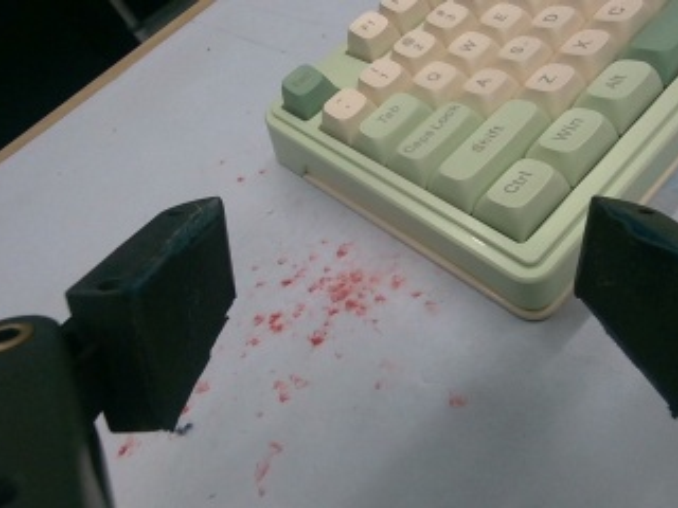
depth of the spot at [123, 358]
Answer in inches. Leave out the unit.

2.9

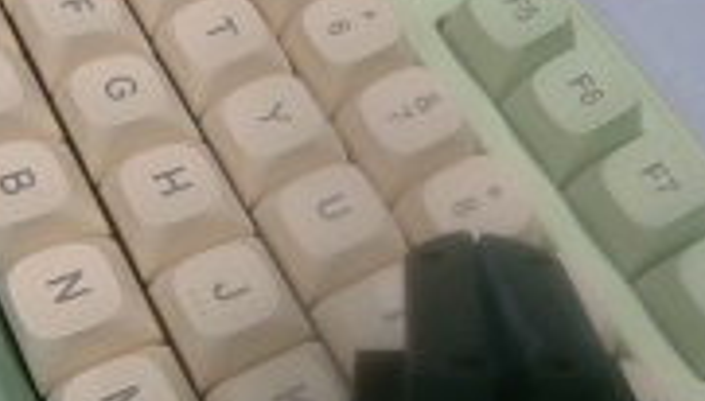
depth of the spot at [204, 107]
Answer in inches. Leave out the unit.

5.4

